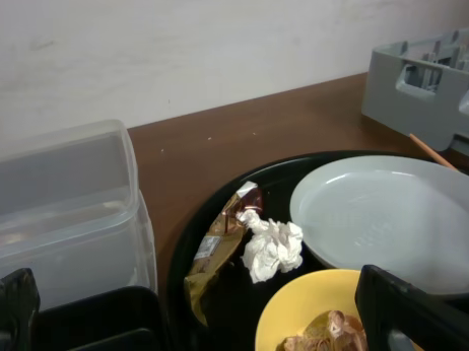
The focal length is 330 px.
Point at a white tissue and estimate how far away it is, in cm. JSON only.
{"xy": [272, 250], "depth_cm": 27.1}
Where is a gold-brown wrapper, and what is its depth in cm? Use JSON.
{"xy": [226, 230], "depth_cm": 31.4}
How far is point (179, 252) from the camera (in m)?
0.307
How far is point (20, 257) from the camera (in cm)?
21.7
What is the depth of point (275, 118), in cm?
57.0
